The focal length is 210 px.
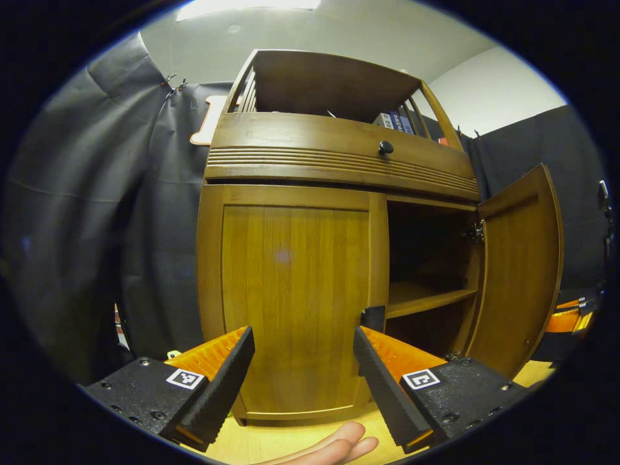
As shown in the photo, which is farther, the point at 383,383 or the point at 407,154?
the point at 407,154

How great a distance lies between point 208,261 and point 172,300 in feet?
1.664

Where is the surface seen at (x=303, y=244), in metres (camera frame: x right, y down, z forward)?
(-0.008, 0.016, 0.248)

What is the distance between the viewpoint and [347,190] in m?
0.267

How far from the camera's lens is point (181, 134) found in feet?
2.050

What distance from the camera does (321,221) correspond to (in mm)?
255

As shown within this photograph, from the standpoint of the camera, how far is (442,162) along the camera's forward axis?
0.319 metres

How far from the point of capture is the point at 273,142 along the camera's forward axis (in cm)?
26.5

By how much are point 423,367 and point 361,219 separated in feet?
0.706

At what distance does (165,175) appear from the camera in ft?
1.924

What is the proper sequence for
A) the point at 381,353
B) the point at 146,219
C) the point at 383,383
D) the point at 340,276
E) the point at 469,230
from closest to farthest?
the point at 383,383 → the point at 381,353 → the point at 340,276 → the point at 469,230 → the point at 146,219

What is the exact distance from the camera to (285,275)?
0.239 m

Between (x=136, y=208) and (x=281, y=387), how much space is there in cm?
73.2

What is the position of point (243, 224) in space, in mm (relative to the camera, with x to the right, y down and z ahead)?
(-80, -11, 237)

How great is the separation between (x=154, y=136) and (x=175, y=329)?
842mm

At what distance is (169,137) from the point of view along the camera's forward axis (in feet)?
1.982

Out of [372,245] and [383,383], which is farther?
[372,245]

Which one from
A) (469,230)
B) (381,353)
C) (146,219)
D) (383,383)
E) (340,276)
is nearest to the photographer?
(383,383)

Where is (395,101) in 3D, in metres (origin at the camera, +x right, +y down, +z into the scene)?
(0.328, -0.567, 0.585)

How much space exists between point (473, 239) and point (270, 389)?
0.507m

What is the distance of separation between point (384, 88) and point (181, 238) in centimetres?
91.3

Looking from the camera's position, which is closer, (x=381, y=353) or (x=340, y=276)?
(x=381, y=353)

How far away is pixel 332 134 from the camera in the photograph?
0.285 m
